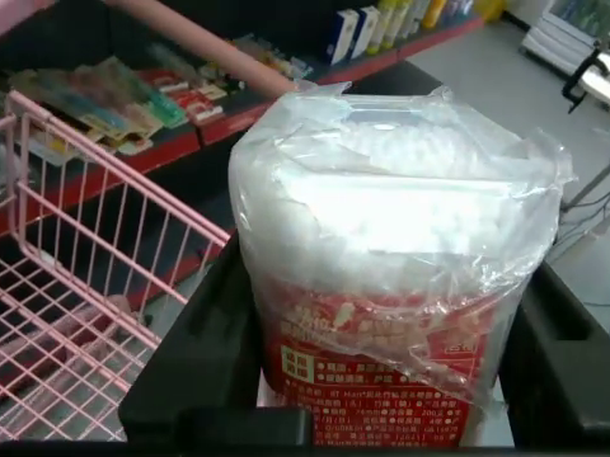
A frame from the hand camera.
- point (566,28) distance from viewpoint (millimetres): 2907
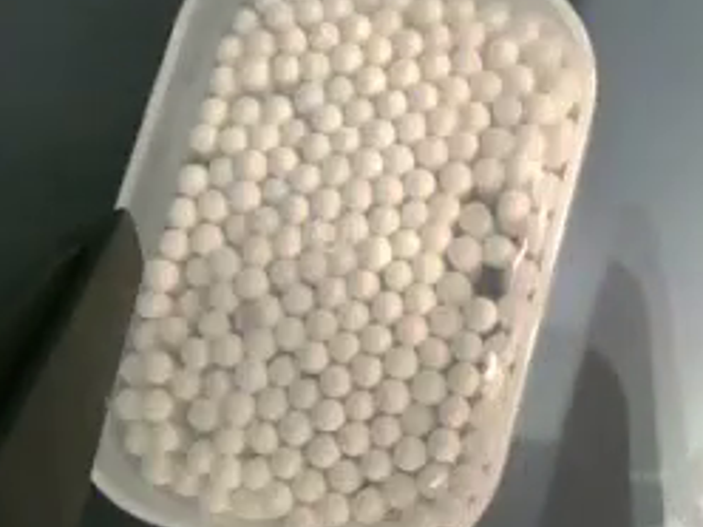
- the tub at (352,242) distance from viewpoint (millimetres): 151
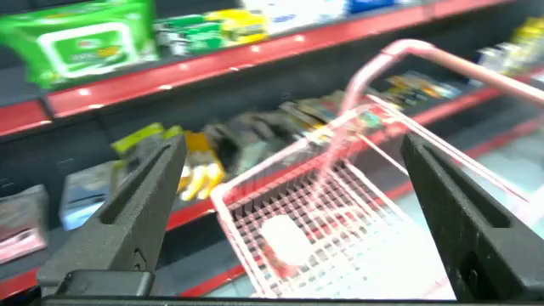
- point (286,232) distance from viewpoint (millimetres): 576
